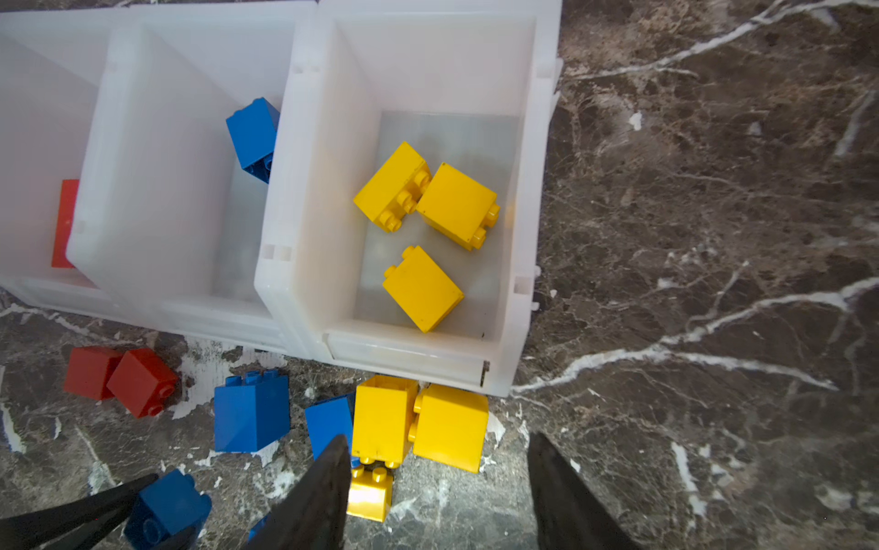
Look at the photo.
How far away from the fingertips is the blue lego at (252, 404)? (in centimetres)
15.7 cm.
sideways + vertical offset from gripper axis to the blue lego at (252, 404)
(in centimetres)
Left: 11.6 cm, down: 7.0 cm.
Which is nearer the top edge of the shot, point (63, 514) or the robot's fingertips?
The robot's fingertips.
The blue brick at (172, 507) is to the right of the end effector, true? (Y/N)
N.
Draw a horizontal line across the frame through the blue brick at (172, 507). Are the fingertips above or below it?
Above.
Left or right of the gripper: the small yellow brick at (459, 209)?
Right.
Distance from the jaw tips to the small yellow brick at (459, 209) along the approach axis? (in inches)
4.6 in.
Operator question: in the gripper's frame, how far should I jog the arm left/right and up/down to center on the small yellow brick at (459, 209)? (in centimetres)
Right: 1.5 cm, up: 3.8 cm.
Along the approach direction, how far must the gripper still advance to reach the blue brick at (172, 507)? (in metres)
0.036 m.
